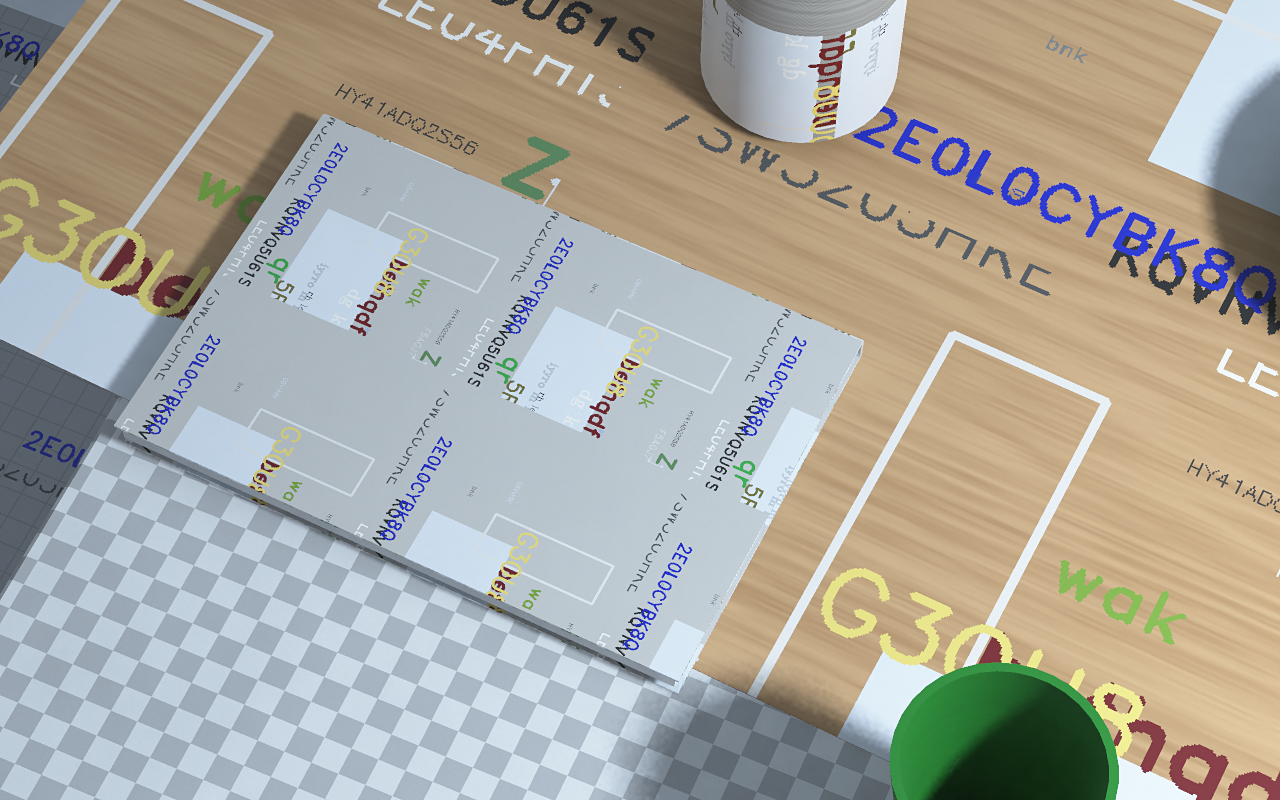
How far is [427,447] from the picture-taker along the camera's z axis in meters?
1.103

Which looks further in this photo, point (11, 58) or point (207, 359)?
point (11, 58)

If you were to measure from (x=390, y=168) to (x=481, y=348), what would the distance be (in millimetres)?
84

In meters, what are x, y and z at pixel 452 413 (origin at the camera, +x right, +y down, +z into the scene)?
(-0.065, 0.005, 1.110)

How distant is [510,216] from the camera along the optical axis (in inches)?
45.32

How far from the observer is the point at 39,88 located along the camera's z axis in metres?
1.190

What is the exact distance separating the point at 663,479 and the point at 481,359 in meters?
0.079

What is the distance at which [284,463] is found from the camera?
3.605 ft

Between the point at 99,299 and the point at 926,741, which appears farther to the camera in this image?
the point at 99,299

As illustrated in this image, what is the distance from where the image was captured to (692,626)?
1069 mm

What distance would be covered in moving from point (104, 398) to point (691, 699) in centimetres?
94.7

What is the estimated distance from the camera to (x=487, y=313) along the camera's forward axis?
113.0 cm

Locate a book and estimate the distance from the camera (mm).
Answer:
(495, 399), 1113 mm

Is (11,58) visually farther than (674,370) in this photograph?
Yes

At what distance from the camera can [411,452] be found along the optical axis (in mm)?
1102

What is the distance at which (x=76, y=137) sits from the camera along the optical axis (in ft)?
3.869

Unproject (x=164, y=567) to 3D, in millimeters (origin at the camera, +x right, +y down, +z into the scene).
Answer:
(-161, 57, 1090)

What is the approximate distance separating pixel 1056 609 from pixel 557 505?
0.172 meters
